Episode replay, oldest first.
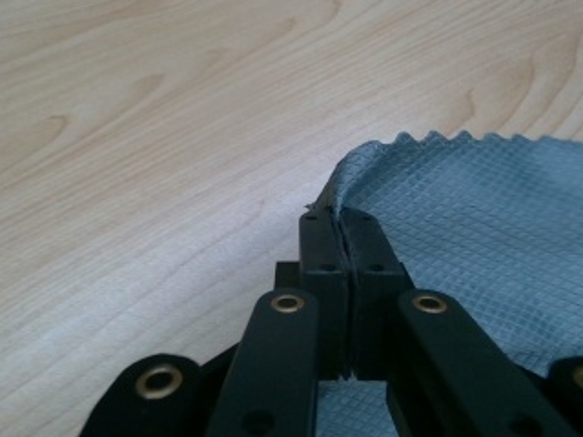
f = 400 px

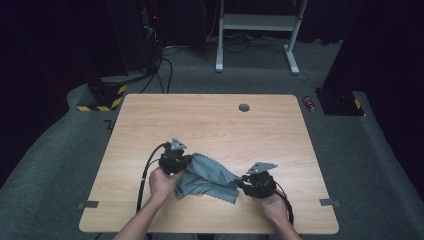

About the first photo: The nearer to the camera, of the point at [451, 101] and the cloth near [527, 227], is the cloth near [527, 227].
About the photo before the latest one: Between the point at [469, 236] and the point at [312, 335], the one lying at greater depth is the point at [469, 236].
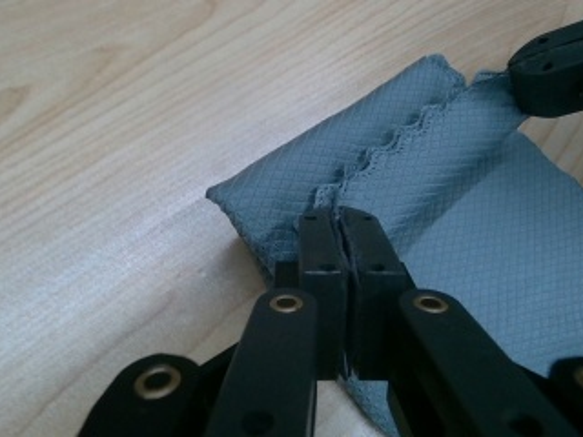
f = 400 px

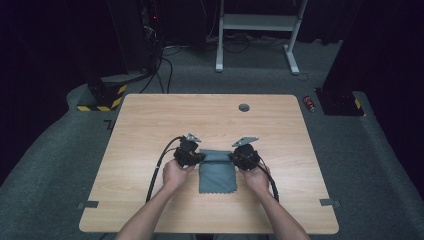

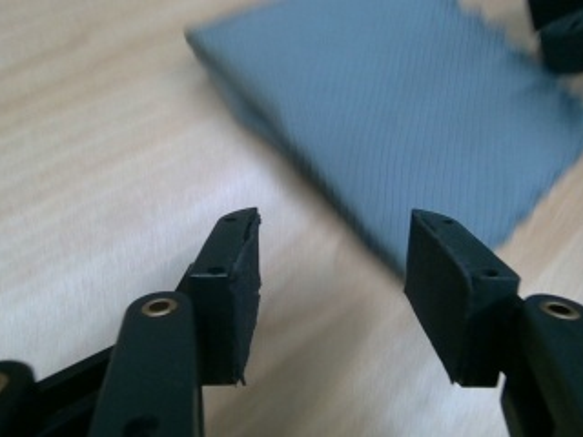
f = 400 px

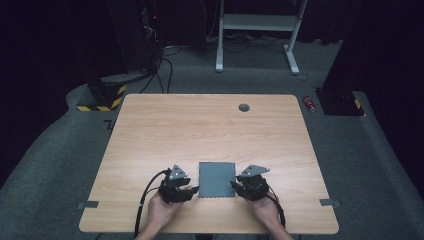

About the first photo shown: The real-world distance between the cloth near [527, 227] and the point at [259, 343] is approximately 152 mm.
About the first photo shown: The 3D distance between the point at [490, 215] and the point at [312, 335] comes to 134 mm.
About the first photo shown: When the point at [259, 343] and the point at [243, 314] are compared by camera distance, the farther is the point at [243, 314].
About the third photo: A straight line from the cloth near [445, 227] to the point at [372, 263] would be 67 mm long.
